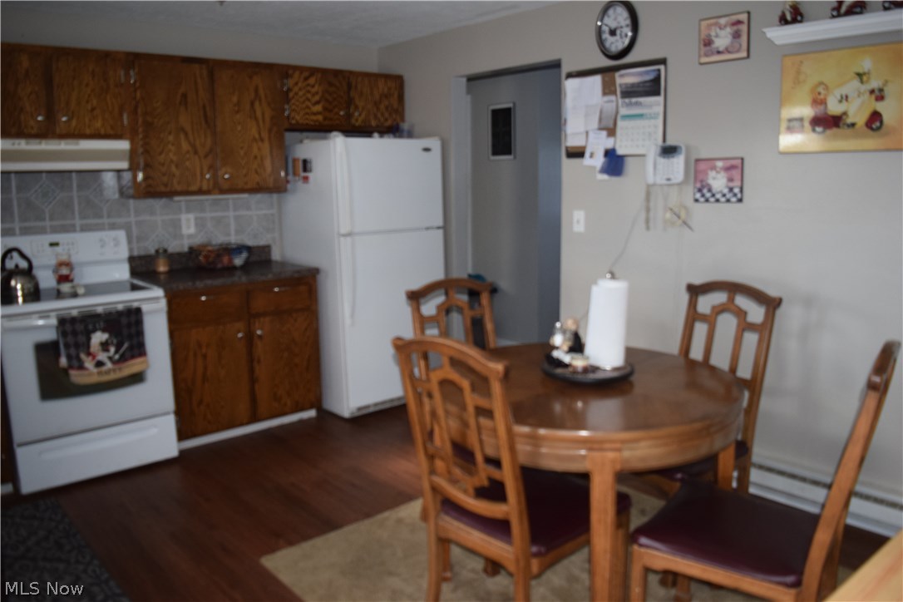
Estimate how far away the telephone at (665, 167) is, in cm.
328.0
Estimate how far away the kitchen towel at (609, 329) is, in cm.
255.1
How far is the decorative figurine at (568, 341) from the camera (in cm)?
256.5
